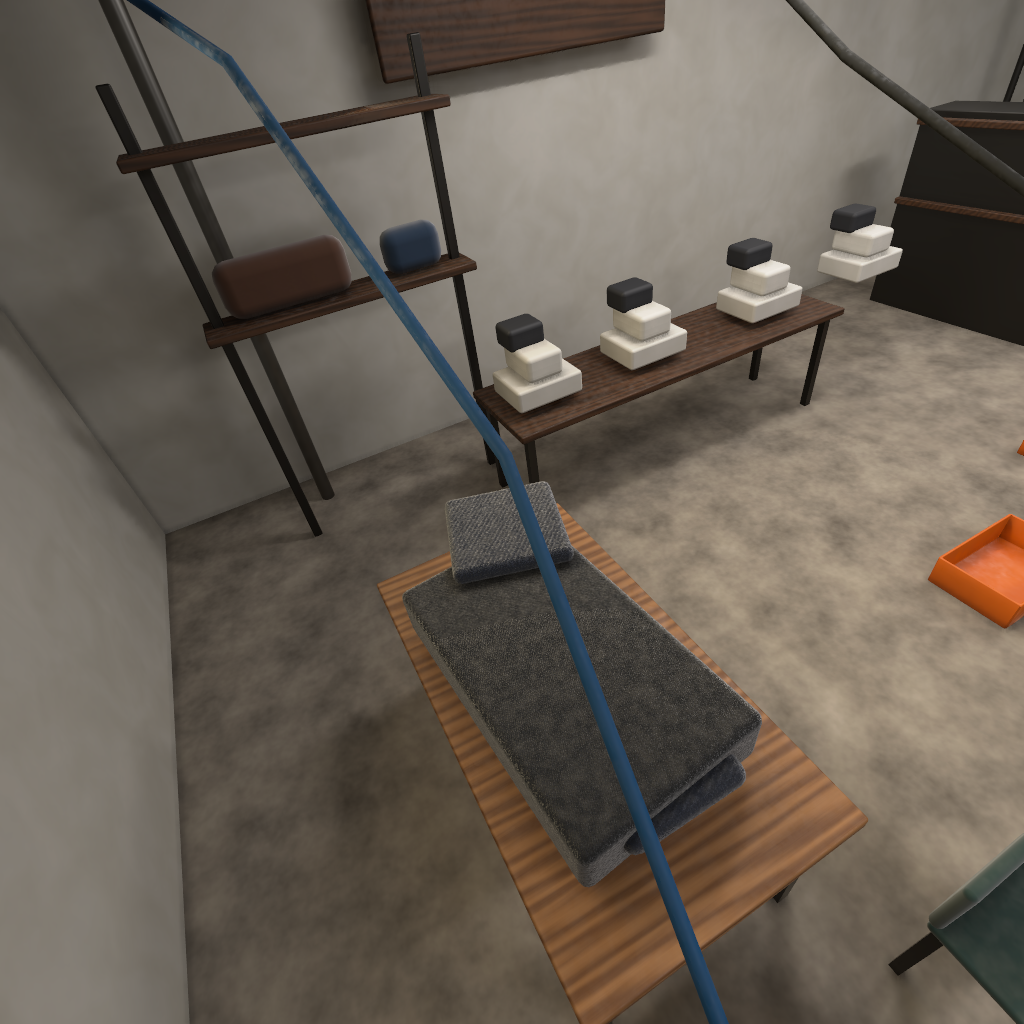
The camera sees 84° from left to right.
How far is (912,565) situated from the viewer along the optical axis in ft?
10.473

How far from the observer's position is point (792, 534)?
348.2 cm

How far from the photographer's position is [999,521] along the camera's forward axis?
3.120 metres

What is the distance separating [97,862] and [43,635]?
34.28 inches

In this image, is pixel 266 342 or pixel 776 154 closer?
pixel 266 342

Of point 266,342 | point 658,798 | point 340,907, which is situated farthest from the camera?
point 266,342

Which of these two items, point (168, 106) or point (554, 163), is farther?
point (554, 163)

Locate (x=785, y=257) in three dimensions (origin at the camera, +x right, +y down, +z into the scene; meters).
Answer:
(2.763, -2.571, 5.716)

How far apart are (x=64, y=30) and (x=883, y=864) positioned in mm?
5130

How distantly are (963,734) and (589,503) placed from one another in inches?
90.35

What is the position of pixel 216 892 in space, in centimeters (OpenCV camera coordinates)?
(-124.1, 159.8, 237.7)

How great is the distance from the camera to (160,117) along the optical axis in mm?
2761

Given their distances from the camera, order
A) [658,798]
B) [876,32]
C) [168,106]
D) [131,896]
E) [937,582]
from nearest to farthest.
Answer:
[658,798]
[131,896]
[168,106]
[937,582]
[876,32]

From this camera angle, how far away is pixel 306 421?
14.170 feet

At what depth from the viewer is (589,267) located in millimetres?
4735

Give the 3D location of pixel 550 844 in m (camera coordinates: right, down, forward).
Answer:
(0.112, 0.966, 1.644)

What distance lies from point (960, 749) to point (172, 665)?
402.1 cm

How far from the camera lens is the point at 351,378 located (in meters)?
4.300

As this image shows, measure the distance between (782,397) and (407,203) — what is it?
3234mm

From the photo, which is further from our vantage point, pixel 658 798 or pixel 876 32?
pixel 876 32

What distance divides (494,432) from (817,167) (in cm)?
573.8

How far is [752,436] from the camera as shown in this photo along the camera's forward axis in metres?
4.280

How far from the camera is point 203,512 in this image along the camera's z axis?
14.206 ft
